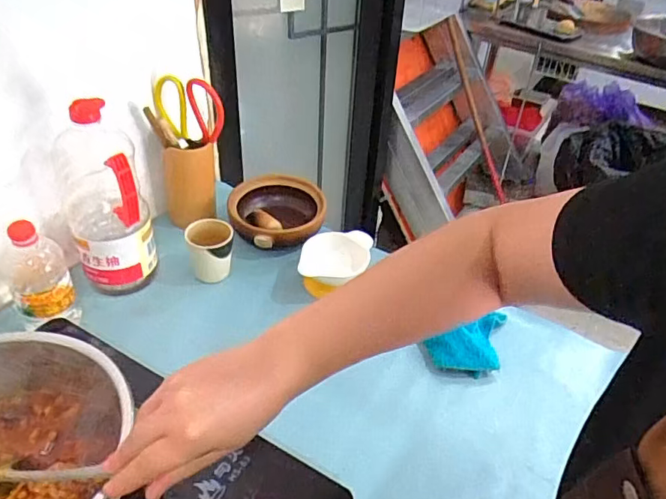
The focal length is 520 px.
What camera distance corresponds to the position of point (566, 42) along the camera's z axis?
2.107 m

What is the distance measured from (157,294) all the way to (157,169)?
221mm

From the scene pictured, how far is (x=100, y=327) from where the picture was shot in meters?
0.770

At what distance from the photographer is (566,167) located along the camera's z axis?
1851mm

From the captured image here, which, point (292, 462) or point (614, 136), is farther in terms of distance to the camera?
point (614, 136)

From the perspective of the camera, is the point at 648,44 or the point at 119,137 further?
the point at 648,44

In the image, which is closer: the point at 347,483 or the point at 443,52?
the point at 347,483

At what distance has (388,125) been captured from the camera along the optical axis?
1.756 m

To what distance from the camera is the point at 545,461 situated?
2.064 ft

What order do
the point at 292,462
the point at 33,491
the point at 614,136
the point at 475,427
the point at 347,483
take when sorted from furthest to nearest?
the point at 614,136 > the point at 475,427 > the point at 347,483 > the point at 292,462 > the point at 33,491

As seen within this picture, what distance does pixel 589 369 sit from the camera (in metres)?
0.708

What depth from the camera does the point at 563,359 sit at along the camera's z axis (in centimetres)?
72.0

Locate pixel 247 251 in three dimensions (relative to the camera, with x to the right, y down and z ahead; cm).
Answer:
(-14.3, 0.3, 89.1)

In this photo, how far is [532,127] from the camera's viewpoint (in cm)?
236.6

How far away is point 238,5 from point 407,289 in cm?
112.9

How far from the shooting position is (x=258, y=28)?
140.4 cm

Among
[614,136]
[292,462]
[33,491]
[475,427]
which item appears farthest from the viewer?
[614,136]

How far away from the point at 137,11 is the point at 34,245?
20.47 inches

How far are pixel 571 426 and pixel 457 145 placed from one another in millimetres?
1552

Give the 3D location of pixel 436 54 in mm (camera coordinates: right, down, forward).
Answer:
(456, -850, 2254)

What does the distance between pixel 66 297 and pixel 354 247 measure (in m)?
0.414

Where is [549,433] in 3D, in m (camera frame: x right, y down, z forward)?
(0.278, 0.236, 0.656)

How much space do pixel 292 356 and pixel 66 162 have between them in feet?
1.764
